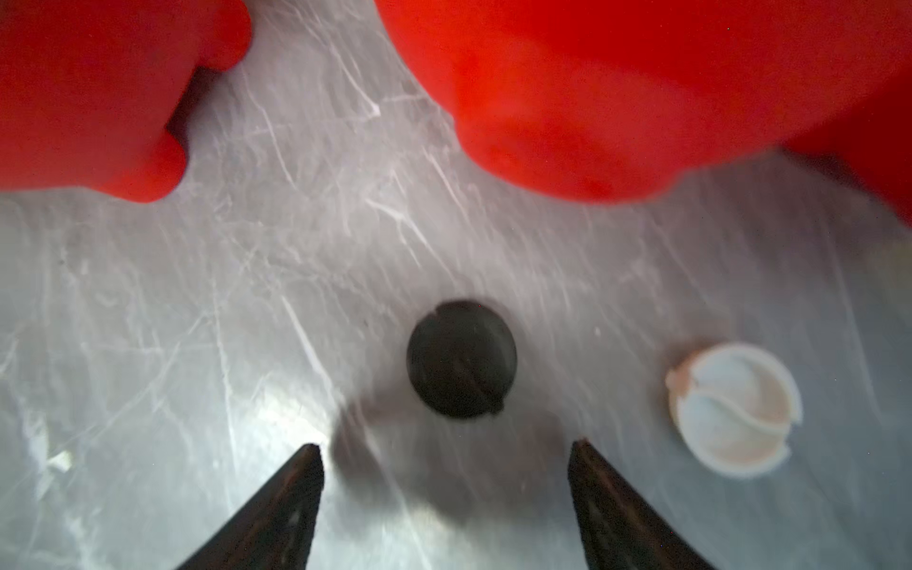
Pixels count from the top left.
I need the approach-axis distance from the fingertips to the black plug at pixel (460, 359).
15 mm forward.

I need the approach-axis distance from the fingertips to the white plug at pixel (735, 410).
7 mm forward.

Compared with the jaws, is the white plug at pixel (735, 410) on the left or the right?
My answer: right.

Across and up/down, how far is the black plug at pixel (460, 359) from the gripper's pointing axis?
Move 4 mm right and 24 mm up.

